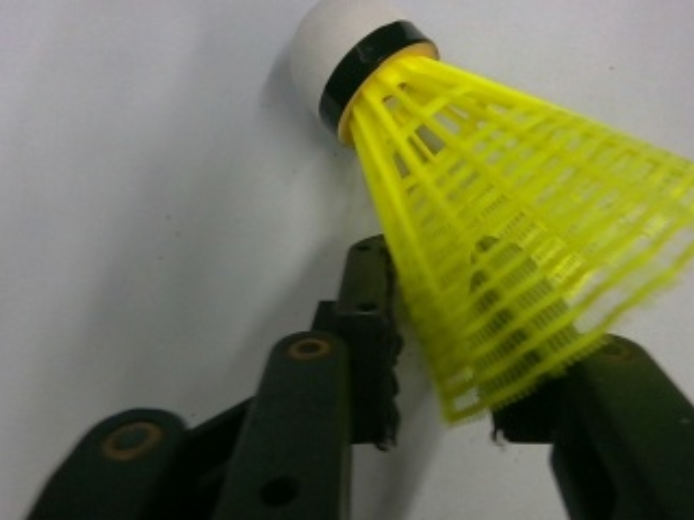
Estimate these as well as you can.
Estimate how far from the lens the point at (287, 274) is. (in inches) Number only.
4

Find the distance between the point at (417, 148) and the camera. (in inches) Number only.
3

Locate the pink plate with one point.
Not in view

